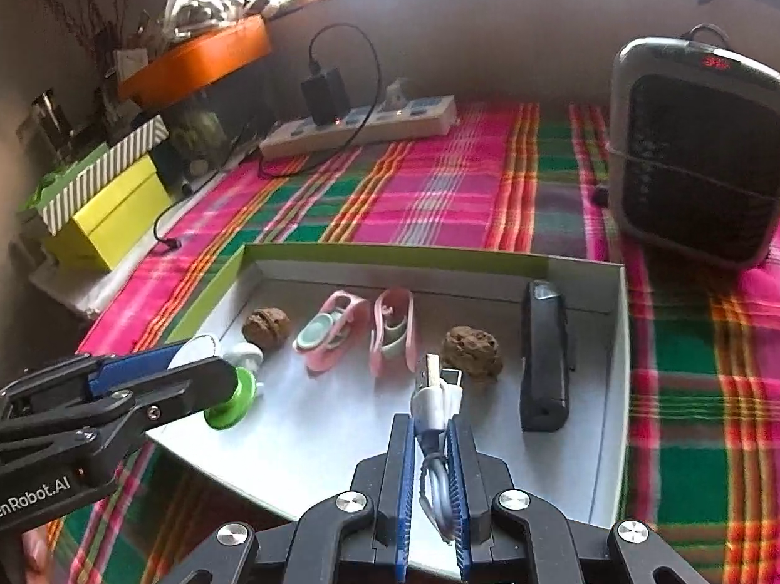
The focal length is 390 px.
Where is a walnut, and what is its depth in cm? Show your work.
Position in the image: (472, 351)
Edge pixels: (444, 339), (503, 365)
Size in the image = √((503 - 444)² + (365 - 339)²) = 64 px
Physical size ≈ 2.8 cm
Distance = focal length · physical size / size in the image = 390 · 2.8 / 64 = 17.1 cm
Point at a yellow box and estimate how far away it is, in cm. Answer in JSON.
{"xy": [99, 235], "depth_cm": 35.5}
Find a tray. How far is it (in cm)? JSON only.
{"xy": [294, 450], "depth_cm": 17.7}
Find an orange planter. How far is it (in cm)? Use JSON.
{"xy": [203, 60], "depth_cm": 37.3}
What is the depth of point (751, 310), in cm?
17.1
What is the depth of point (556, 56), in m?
0.38
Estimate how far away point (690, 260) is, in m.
0.20
